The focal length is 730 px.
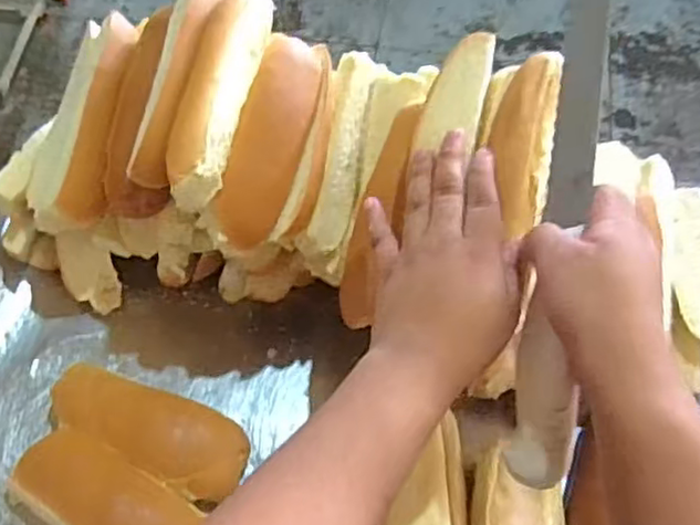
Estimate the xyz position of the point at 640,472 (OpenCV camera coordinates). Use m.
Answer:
(0.128, 0.095, 0.345)

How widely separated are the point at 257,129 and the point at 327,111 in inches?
2.28

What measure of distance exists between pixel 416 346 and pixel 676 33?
6.518 feet

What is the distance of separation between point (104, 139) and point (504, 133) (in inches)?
10.82

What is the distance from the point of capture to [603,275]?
14.50 inches

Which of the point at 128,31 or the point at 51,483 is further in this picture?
the point at 128,31

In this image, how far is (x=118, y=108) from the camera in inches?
20.51

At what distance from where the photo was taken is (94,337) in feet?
1.91

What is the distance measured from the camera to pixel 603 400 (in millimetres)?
360

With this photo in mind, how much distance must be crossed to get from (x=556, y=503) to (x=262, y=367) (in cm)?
23.4

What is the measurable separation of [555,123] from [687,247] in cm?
23.4

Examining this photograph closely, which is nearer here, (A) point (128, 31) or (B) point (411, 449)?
(B) point (411, 449)

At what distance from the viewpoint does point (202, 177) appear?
463 mm

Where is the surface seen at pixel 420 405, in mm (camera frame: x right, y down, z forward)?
(33, 70, 360)

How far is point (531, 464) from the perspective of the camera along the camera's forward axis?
401 millimetres

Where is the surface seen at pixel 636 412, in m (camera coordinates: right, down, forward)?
(0.127, 0.069, 0.350)

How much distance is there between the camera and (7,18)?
6.209ft

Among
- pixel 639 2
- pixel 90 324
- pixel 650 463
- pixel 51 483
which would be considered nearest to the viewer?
pixel 650 463

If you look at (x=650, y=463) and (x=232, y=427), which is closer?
(x=650, y=463)

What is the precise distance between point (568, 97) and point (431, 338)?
0.17 meters

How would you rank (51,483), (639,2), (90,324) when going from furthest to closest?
1. (639,2)
2. (90,324)
3. (51,483)

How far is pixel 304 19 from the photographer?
6.914ft

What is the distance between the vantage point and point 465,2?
2189 millimetres
